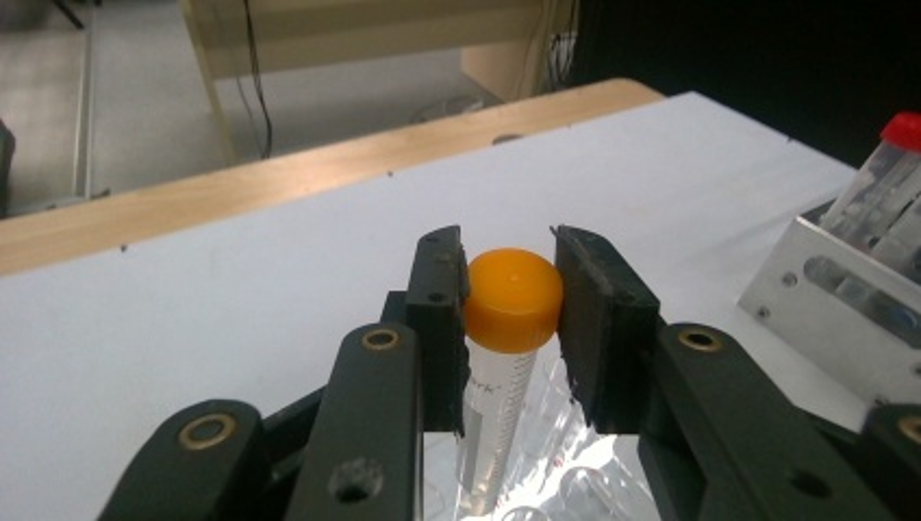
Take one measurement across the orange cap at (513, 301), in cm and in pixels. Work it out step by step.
True span ≈ 2.2 cm
Edges: (507, 353), (519, 251)
Apparent span = √((519 − 507)² + (353 − 251)²) = 103 px
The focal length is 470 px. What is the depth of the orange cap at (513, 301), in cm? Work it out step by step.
Depth = focal length × true span / apparent span = 470 × 2.2 / 103 = 10.0 cm
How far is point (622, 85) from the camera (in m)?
0.62
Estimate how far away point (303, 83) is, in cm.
219.6
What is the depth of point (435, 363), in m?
0.08
